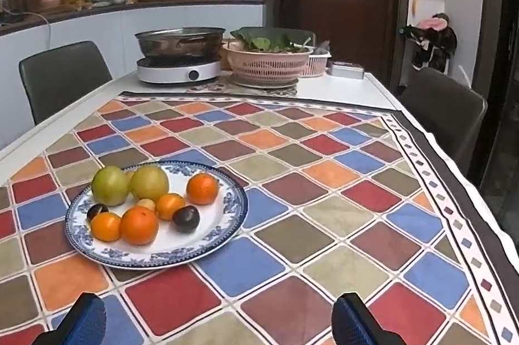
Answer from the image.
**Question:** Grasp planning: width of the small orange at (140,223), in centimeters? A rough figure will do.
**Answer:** Roughly 4 centimeters.

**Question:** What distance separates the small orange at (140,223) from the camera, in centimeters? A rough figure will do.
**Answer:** 35 centimeters or so.

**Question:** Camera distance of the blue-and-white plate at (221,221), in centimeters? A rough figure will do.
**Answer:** I'd estimate 39 centimeters.

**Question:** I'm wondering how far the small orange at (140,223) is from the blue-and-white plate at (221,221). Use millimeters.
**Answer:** My estimate is 92 millimeters.

